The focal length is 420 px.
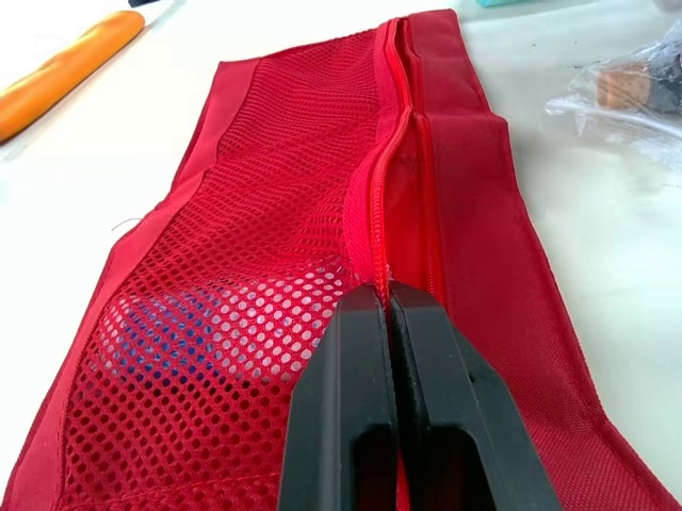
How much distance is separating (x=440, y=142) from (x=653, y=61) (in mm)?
87

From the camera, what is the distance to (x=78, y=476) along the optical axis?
4.33 inches

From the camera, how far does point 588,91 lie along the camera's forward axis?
18.2 cm

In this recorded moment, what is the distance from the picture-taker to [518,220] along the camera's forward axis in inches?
5.69

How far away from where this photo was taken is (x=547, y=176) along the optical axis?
157mm

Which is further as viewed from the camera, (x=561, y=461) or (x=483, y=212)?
(x=483, y=212)

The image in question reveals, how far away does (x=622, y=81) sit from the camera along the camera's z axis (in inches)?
6.36

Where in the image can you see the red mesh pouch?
(266, 214)

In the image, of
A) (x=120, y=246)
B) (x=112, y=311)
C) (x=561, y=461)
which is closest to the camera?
(x=561, y=461)

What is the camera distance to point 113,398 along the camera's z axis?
0.388ft

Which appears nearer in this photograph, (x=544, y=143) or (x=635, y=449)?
(x=635, y=449)

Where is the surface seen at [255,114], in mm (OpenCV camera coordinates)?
(-49, -79, 230)

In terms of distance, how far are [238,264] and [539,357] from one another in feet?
0.32

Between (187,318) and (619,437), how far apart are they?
12.0cm

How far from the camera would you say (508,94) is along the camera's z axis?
19.9 cm

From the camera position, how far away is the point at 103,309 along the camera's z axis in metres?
0.15

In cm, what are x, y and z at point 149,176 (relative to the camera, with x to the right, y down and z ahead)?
(-11.1, -4.6, 23.6)

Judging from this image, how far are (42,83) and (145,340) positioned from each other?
16.53 inches
